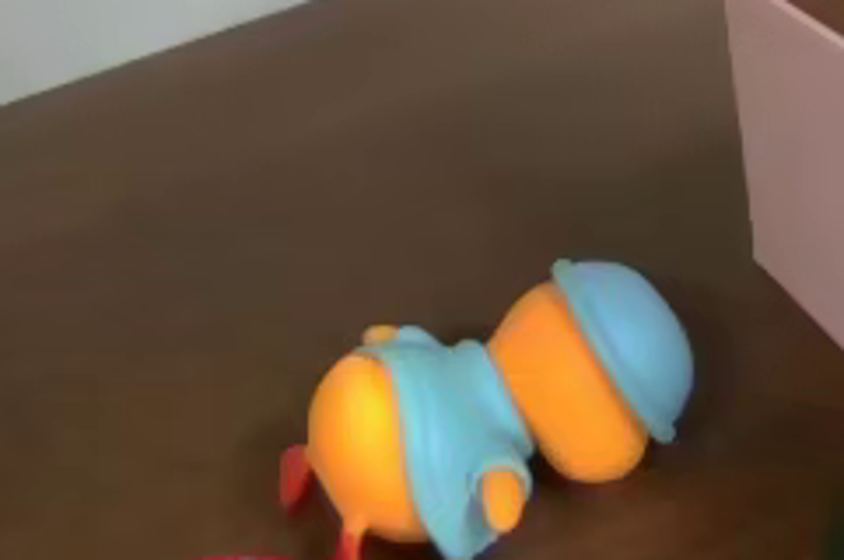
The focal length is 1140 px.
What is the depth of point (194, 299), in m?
0.428
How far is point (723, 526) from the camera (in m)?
0.280
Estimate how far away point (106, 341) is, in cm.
42.0
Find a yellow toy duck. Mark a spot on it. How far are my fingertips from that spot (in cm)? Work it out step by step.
Where the fingertips would meet: pixel (280, 527), depth ≈ 9.5 cm
Yellow toy duck: pixel (439, 414), depth ≈ 28.7 cm
Forward = object depth − fingertip depth = 28.7 − 9.5 = 19.2 cm
Right of the fingertips ≈ 3.8 cm
Down from the fingertips ≈ 3.9 cm
Distance = √(forward² + right² + down²) = √(19.2² + 3.8² + 3.9²) = 20.0 cm
